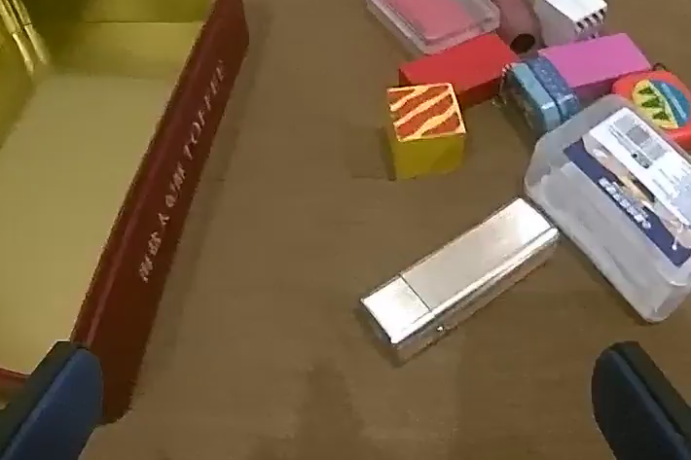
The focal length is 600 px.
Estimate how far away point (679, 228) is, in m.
0.213
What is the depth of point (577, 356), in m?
0.225
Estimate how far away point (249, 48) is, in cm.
34.5
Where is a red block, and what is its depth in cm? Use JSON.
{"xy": [458, 68], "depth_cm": 30.2}
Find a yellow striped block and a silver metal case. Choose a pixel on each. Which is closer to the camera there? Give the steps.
Yellow striped block: at (426, 128), depth ≈ 26.7 cm
Silver metal case: at (458, 279), depth ≈ 23.1 cm
Depths: 23.1 < 26.7
Answer: silver metal case
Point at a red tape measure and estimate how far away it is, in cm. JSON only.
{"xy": [668, 102], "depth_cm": 27.0}
